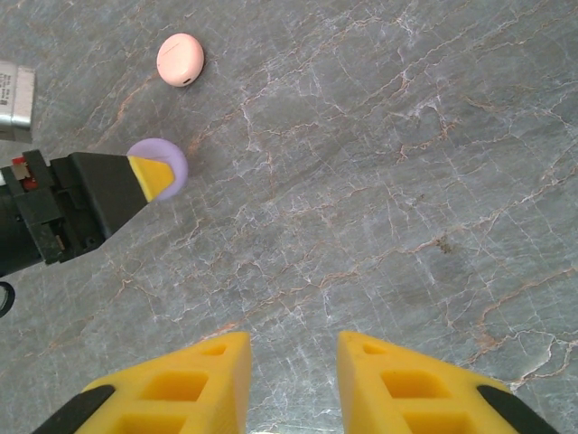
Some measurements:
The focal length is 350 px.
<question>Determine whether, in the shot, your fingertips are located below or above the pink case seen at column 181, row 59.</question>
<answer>below</answer>
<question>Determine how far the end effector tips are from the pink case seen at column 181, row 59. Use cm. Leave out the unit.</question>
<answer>32</answer>
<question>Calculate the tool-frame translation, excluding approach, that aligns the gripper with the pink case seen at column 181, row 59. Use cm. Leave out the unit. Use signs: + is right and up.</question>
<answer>(-11, 6)</answer>
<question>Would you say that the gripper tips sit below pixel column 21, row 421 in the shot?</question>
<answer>no</answer>
